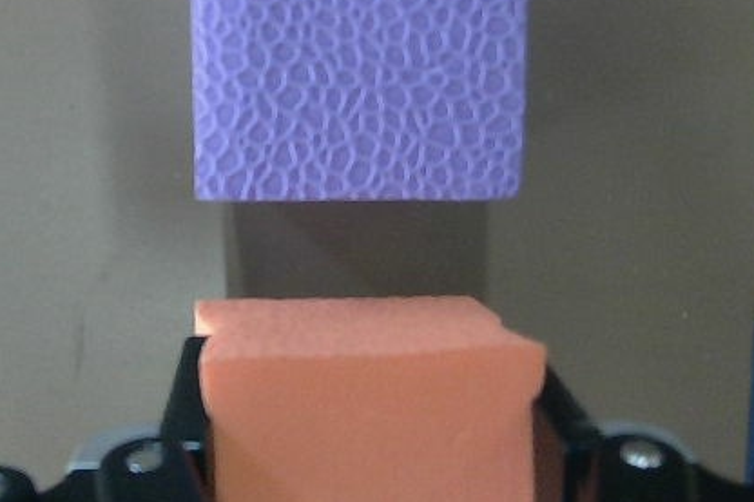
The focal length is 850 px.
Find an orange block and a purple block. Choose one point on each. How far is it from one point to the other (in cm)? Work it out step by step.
Orange block: pixel (368, 448), depth ≈ 14.5 cm
Purple block: pixel (357, 29), depth ≈ 14.9 cm
Difference across the image ≈ 7.2 cm
Depth difference = 14.9 − 14.5 = 0.4 cm
Total distance = √(difference across the image² + depth difference²) = √(7.2² + 0.4²) = 7.2 cm
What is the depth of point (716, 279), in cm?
22.0
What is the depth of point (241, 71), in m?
0.150
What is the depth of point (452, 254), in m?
0.218
